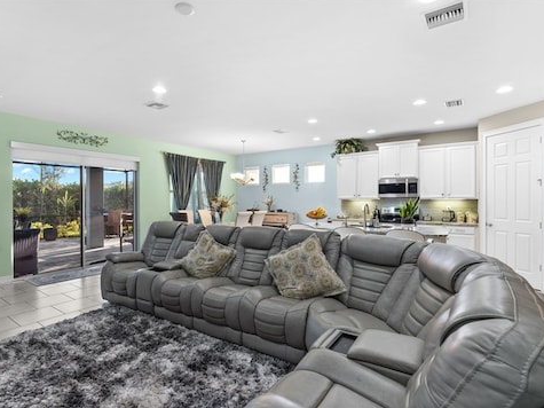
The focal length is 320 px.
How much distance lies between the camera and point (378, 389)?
137 cm

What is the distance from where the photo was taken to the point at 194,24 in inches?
95.0

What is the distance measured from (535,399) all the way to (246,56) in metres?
3.00

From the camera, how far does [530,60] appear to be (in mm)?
3327

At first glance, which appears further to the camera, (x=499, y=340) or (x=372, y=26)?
(x=372, y=26)

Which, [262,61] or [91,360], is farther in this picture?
[262,61]

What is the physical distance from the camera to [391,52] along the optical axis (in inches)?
119

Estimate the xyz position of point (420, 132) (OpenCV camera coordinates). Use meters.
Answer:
(2.94, -1.43, 6.60)

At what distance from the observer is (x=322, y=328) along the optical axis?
87.3 inches

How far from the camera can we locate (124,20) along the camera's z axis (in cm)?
231

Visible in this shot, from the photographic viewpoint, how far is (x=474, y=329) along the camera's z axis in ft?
3.15

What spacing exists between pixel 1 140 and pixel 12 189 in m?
0.76

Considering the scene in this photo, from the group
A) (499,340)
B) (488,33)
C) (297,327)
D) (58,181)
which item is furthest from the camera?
(58,181)

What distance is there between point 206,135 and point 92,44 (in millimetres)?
3837

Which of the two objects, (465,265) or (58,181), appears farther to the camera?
(58,181)

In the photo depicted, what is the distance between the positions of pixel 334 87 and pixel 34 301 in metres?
4.62

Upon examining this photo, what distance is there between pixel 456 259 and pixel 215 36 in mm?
2394

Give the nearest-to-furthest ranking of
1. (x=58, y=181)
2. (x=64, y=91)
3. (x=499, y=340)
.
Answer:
1. (x=499, y=340)
2. (x=64, y=91)
3. (x=58, y=181)

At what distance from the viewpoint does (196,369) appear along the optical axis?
7.56ft

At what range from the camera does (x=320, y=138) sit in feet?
22.8

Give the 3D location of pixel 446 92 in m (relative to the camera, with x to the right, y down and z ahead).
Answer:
(2.17, -1.41, 4.20)

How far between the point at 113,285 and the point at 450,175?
6031 mm

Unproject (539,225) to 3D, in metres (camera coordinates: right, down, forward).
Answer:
(3.71, 0.29, 4.77)
